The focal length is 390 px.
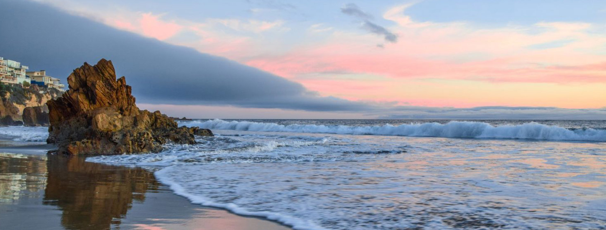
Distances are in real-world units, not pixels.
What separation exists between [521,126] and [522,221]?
2710 centimetres

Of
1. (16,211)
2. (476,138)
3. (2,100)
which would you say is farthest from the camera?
(2,100)

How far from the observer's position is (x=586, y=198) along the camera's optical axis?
237 inches

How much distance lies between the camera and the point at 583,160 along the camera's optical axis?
11.8 m

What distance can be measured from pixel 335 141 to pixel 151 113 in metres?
10.1

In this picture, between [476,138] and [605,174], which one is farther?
[476,138]

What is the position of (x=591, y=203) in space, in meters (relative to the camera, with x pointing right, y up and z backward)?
(4.15, -1.28, -5.62)

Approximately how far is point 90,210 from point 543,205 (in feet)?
20.5

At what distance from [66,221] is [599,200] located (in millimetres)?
7314

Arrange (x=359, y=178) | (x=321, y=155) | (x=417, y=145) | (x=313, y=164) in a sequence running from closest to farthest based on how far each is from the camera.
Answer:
(x=359, y=178) < (x=313, y=164) < (x=321, y=155) < (x=417, y=145)

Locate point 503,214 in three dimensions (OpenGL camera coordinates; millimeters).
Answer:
(2591, -1290, -5051)

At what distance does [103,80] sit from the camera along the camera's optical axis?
1580 cm

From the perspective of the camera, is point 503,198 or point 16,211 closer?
point 16,211

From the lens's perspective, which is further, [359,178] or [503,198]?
[359,178]

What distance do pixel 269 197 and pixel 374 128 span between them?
32689 millimetres

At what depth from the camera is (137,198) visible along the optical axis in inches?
238

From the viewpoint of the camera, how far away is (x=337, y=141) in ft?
72.7

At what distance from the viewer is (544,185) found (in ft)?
23.8

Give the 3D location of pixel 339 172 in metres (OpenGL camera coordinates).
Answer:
(0.87, -1.39, -9.35)

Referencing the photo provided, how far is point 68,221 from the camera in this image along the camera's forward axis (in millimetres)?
4504

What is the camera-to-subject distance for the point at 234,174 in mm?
9141

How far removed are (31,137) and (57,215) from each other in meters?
20.6

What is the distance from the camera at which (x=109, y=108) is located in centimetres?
1495
